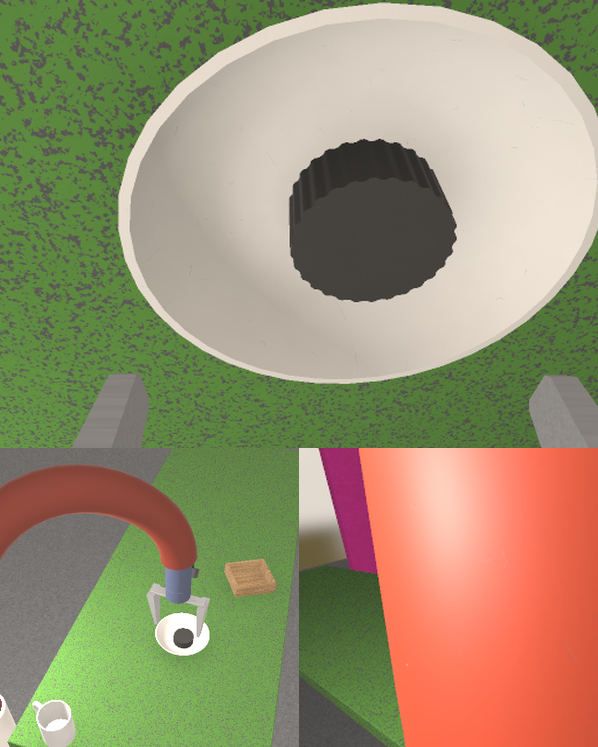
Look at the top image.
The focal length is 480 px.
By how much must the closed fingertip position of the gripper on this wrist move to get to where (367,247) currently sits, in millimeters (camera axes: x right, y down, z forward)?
(10, -35, 20)

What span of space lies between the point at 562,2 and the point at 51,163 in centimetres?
15.5

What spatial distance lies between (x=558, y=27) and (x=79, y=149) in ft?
0.469

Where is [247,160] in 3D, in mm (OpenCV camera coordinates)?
(-16, -20, 147)

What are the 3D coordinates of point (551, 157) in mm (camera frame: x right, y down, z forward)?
(70, -19, 133)

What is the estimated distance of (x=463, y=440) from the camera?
276 mm

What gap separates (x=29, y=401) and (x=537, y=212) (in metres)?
0.243

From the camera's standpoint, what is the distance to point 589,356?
0.744 feet

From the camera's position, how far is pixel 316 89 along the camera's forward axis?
13.2cm

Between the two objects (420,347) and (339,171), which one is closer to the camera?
(339,171)

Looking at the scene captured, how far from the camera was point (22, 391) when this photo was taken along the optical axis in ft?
0.755

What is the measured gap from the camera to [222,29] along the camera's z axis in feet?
0.415

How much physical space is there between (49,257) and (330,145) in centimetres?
11.2

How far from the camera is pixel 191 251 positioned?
6.16 inches

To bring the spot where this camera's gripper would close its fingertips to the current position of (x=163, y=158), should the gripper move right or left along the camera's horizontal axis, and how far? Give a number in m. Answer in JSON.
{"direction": "left", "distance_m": 0.047}

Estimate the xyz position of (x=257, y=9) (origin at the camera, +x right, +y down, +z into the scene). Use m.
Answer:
(-0.011, -0.056, 0.124)

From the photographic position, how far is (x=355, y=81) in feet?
0.426

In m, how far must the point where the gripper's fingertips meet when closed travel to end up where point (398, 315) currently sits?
0.065

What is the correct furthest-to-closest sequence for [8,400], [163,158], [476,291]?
[8,400], [476,291], [163,158]

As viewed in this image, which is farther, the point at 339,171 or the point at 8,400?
the point at 8,400

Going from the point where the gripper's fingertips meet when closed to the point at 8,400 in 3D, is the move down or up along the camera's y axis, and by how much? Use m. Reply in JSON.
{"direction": "down", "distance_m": 0.044}

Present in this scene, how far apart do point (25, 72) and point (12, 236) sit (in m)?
0.065

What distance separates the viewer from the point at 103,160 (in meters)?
0.150

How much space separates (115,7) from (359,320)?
132mm

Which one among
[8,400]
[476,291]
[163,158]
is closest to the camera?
[163,158]

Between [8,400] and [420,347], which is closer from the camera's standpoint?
[420,347]

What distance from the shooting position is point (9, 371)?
0.220 meters
